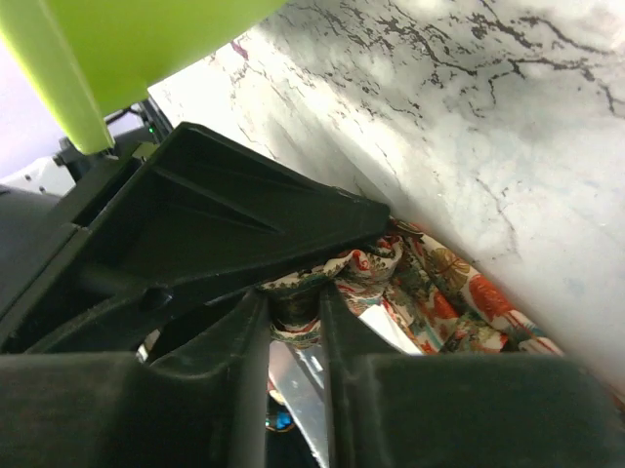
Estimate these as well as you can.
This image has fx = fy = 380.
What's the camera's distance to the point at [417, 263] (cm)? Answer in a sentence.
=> In this image, the depth of the point at [417, 263] is roughly 13.4 cm.
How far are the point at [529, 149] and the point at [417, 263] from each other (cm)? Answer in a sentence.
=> The point at [417, 263] lies at a distance from the point at [529, 149] of about 6.0 cm.
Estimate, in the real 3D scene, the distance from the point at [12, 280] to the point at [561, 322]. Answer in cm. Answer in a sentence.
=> The distance from the point at [12, 280] to the point at [561, 322] is 14.3 cm.
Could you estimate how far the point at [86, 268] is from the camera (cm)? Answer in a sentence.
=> From the viewpoint of this photo, the point at [86, 268] is 10.5 cm away.
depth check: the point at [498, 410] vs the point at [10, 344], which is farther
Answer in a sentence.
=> Given the point at [498, 410] and the point at [10, 344], the farther one from the lens is the point at [10, 344].
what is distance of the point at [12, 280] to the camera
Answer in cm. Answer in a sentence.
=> By my estimate, the point at [12, 280] is 10.1 cm from the camera.
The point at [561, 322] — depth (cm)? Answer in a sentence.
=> The depth of the point at [561, 322] is 9.6 cm.
